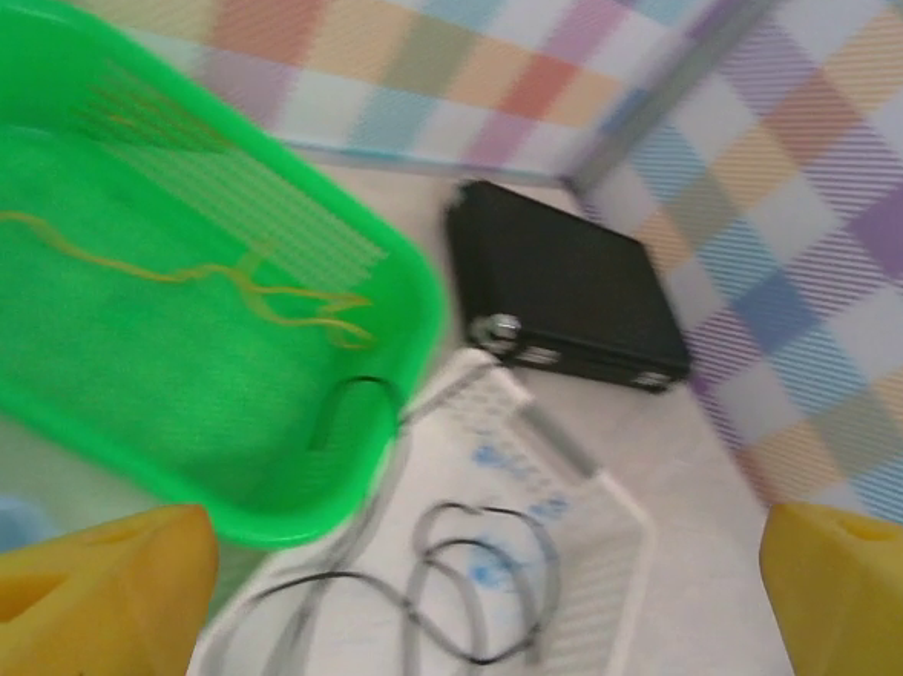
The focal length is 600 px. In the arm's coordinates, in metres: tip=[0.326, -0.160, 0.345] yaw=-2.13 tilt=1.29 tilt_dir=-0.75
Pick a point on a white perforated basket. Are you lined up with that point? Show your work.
White perforated basket: at (485, 449)
Where the gripper would land if lowered straight down: below the image
Error right in the image ≈ 0.199 m
Error up in the image ≈ 0.236 m
Image right, in the arm's axes = (cos(yaw), sin(yaw)) = (cos(-2.13), sin(-2.13)) = (-0.531, -0.848)
Image up, in the arm's axes = (-sin(yaw), cos(yaw)) = (0.848, -0.531)
Move = error right * image right + error up * image up = 0.199 * (-0.531, -0.848) + 0.236 * (0.848, -0.531) = (0.094, -0.294) m
Target = tip + move = (0.326, -0.160) + (0.094, -0.294) = (0.420, -0.454) m
Distance to move = sqrt(0.094^2 + (-0.294)^2) = 0.309 m
Lined up (within 0.02 m)? 0.309 >= 0.02, so no
